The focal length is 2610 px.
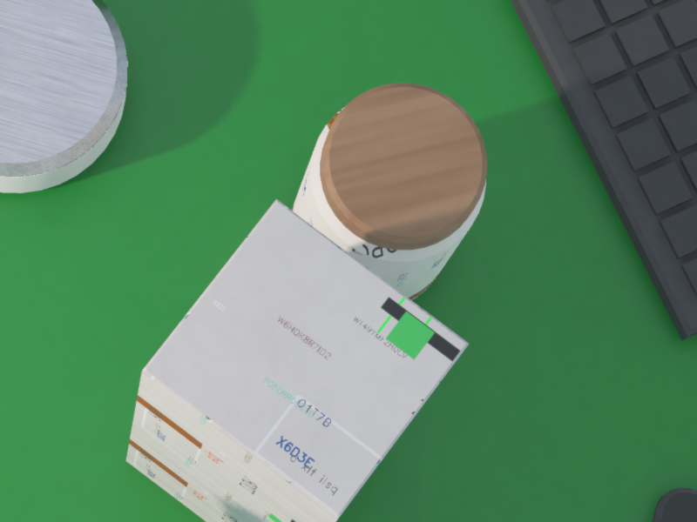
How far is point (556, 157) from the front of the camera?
3.364 ft

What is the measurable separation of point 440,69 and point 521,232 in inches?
2.86

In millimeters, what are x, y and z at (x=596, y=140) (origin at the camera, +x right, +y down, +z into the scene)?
(96, -47, 1014)

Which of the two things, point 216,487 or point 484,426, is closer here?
point 216,487

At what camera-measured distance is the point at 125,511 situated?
3.207ft

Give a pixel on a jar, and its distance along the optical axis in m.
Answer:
(396, 182), 0.896 m

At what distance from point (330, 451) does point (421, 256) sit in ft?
0.457

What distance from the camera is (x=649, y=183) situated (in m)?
1.009

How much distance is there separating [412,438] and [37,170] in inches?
6.90

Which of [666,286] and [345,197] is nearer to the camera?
[345,197]

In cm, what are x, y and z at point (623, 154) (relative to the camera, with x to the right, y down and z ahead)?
(10.7, -4.2, 101.4)

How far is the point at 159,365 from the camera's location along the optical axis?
0.788 m

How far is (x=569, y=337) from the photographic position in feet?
3.315

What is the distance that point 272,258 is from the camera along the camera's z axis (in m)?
0.799

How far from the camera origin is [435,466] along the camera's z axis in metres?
0.994

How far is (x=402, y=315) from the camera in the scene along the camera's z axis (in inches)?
31.49

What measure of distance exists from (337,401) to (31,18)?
0.843 ft
